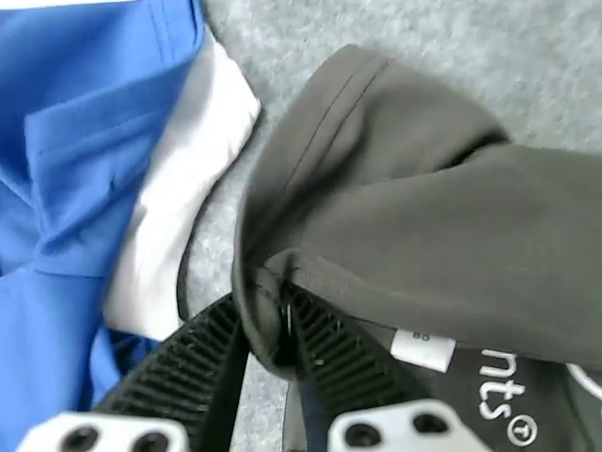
> How far is the blue shirt @ 85,159 located from point 311,136?
1: 294 mm 2: 185 mm 3: 117 mm 4: 73 mm
4
> How far is point 93,346 located from point 512,88?
1: 293 mm 2: 116 mm 3: 185 mm 4: 73 mm
3
> How far is point 524,175 located from point 418,390?
1: 109 mm 2: 62 mm
1
> How far is point 60,97 located from point 544,160?
1: 180 mm 2: 394 mm
1
> The blue shirt @ 85,159 — depth?
1: 18 mm 2: 35 mm 3: 68 mm 4: 133 mm
4
